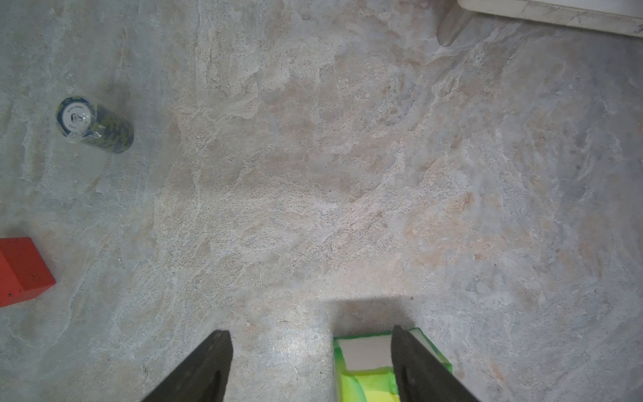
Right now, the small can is 0.262 metres from the gripper tips.
